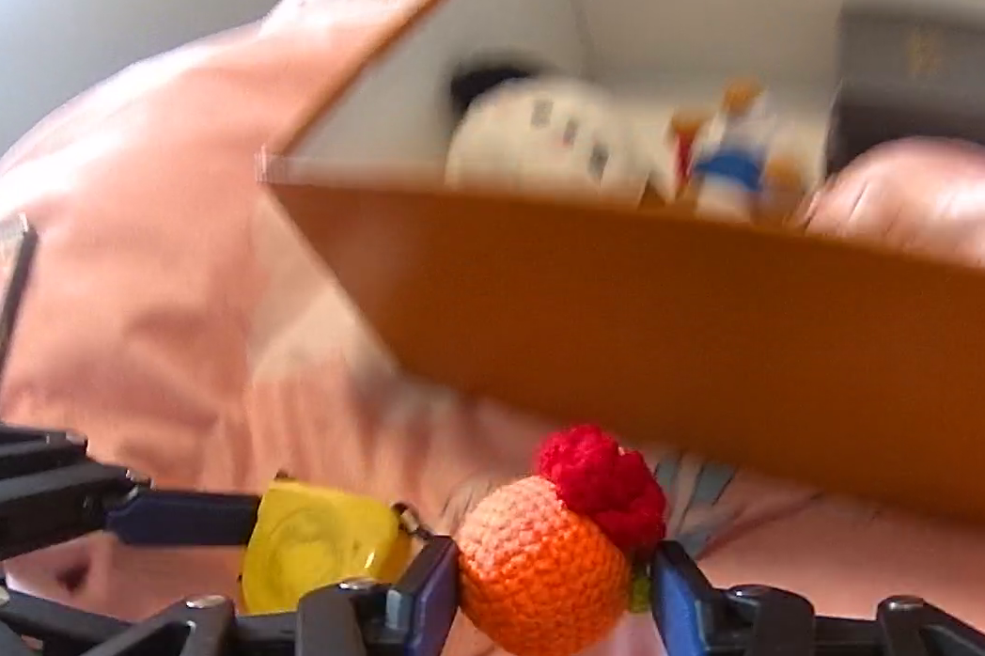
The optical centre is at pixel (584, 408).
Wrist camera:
Estimate where the plush toy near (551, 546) is relative to the camera in 3D, returning x, y, z in meters with axes x forward, y right, z down.
Answer:
(0.132, -0.002, 0.030)
